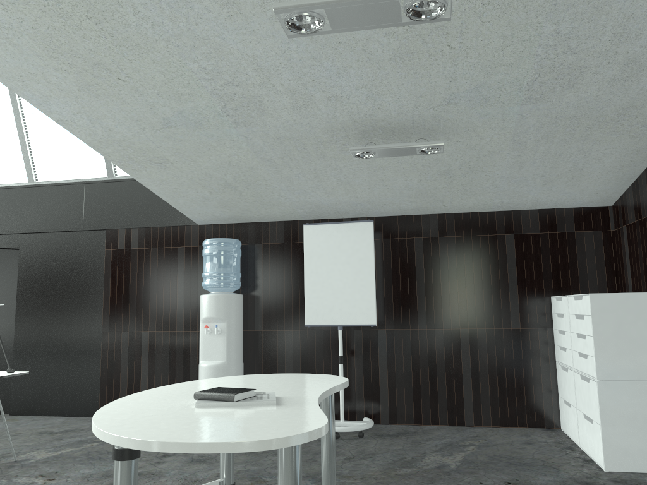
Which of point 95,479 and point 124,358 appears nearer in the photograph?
point 95,479

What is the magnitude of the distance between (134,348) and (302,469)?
8.93 feet

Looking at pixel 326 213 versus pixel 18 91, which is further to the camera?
pixel 326 213

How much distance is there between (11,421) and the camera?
18.8ft

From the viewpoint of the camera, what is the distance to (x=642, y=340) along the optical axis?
3733 millimetres

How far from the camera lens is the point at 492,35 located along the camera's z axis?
9.11 ft

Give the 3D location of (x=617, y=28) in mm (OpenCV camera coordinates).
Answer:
(1421, -1037, 2708)

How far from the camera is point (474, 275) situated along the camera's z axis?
5277 millimetres

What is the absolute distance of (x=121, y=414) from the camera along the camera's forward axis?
1968mm

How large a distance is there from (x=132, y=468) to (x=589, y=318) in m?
3.21

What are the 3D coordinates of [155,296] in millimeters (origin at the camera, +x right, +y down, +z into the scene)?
(-1764, 566, 5871)

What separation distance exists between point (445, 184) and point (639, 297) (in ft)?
5.47

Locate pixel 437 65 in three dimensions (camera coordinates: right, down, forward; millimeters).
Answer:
(617, -955, 3032)

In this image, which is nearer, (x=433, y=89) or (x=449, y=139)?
(x=433, y=89)

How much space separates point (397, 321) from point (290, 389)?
2974mm

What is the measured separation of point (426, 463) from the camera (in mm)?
3982

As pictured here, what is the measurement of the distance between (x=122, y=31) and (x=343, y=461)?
316 centimetres

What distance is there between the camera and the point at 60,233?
6.20 meters

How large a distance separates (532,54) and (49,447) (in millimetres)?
4607

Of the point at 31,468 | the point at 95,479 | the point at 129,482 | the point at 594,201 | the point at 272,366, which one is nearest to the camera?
the point at 129,482

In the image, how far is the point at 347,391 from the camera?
5393 mm

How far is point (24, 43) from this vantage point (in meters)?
2.89

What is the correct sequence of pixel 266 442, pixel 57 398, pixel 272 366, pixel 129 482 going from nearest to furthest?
pixel 266 442, pixel 129 482, pixel 272 366, pixel 57 398
